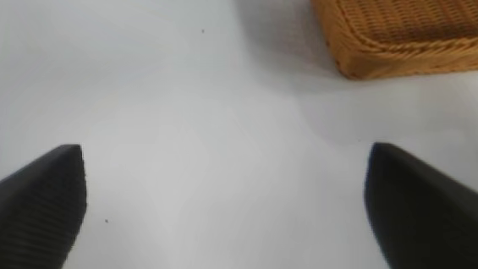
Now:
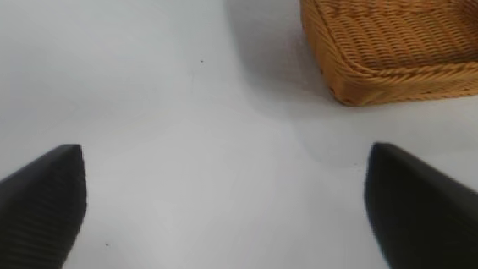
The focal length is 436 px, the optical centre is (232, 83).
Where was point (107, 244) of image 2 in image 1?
[106, 221]
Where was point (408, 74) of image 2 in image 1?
[418, 49]
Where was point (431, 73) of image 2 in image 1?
[443, 48]
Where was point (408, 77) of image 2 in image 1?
[418, 52]
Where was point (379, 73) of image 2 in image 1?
[388, 47]
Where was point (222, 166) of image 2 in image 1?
[222, 140]
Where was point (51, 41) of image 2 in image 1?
[44, 5]
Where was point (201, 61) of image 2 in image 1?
[202, 29]
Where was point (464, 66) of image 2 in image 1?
[477, 41]
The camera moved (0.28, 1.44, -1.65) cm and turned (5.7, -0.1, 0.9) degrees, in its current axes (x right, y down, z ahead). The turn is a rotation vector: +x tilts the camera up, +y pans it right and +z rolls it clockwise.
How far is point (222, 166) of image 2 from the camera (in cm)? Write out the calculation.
Same point in image 1: (222, 140)
Lens distortion: small
With the camera's turn undone = (222, 140) rotated by (-5.7, 0.1, -0.9) degrees = (224, 185)
Shift in y = 185 - 166 = 19 px
Pixels from centre = 185 - 83 = 102 px
Depth = (focal length * move down - pixels from centre * move ahead) / shift = (436 * 1.44 - 102 * (-1.65)) / 19 = (627.84 - (-168.3)) / 19 = 796.14 / 19 = 41.9 cm
